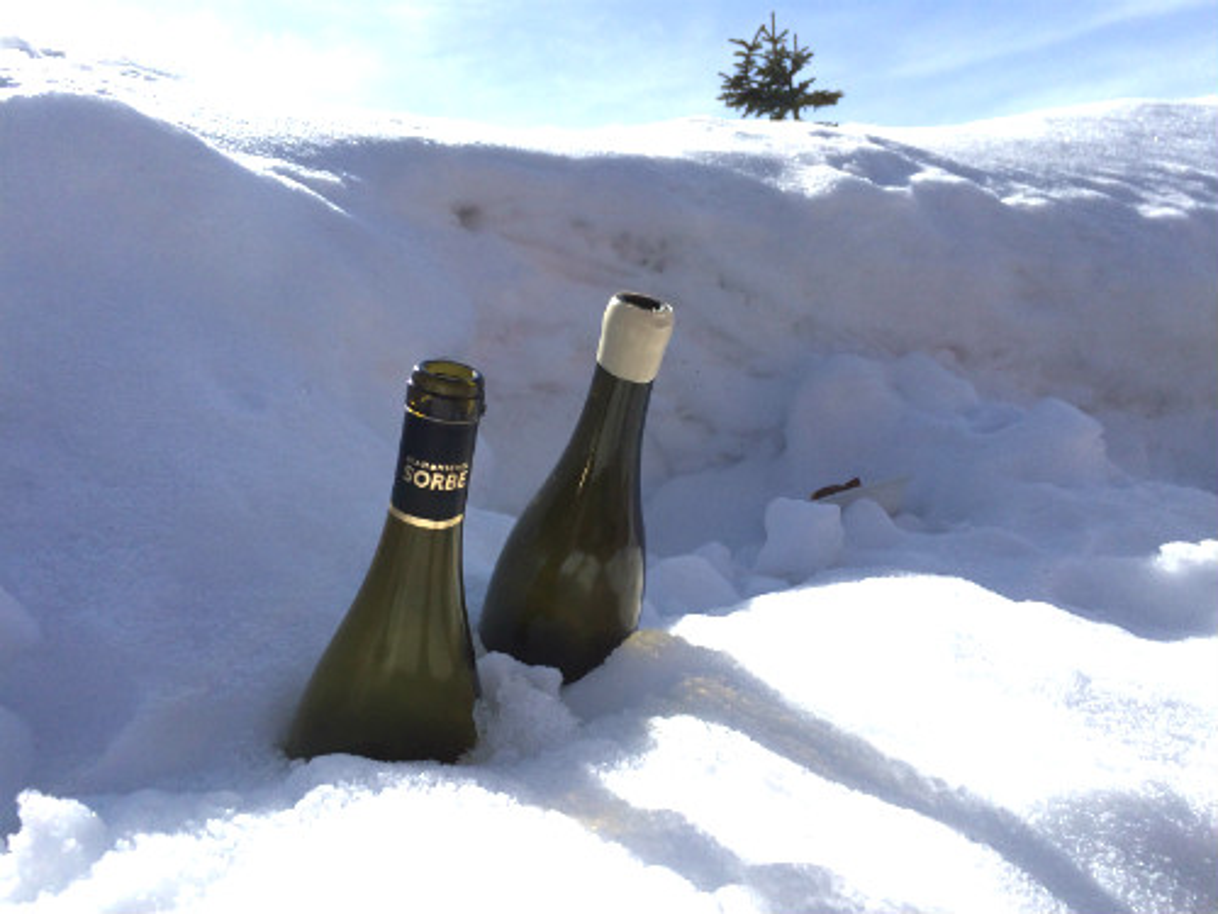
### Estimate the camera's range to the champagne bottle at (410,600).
~60.2 cm

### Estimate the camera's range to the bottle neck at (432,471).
~56.0 cm

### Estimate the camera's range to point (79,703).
~63.3 cm

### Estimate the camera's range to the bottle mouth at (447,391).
~55.0 cm

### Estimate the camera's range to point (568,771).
~59.8 cm

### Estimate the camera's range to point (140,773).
~60.5 cm

